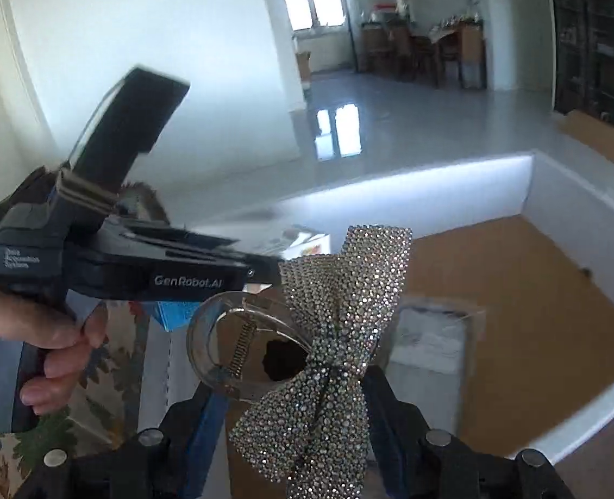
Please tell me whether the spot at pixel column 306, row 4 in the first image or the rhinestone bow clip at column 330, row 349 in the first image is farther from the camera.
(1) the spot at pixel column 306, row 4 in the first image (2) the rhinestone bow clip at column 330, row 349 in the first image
(1) the spot at pixel column 306, row 4 in the first image
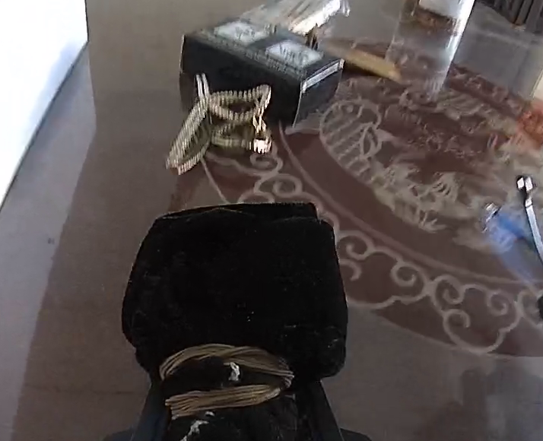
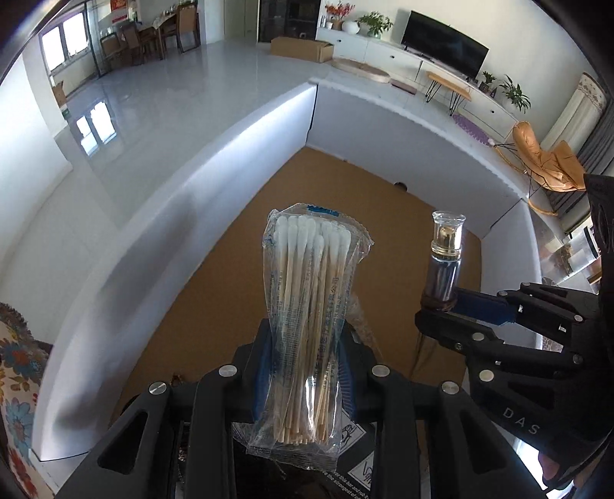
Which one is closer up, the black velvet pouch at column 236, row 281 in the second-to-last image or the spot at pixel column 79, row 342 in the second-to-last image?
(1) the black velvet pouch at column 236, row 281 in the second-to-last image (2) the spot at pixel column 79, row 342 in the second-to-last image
(1) the black velvet pouch at column 236, row 281 in the second-to-last image
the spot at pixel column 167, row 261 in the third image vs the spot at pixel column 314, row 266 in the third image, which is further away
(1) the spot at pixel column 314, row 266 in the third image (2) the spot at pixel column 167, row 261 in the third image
(2) the spot at pixel column 167, row 261 in the third image
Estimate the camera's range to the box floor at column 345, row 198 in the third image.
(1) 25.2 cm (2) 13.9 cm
(1) 25.2 cm
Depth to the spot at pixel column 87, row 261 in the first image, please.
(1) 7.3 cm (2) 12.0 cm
(2) 12.0 cm
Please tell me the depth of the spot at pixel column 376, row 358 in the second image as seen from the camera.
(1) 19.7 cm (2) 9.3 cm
(1) 19.7 cm
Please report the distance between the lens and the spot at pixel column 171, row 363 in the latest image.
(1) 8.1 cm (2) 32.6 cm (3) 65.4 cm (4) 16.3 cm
(4) 16.3 cm
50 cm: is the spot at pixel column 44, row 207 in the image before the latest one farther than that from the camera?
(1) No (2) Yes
(1) No
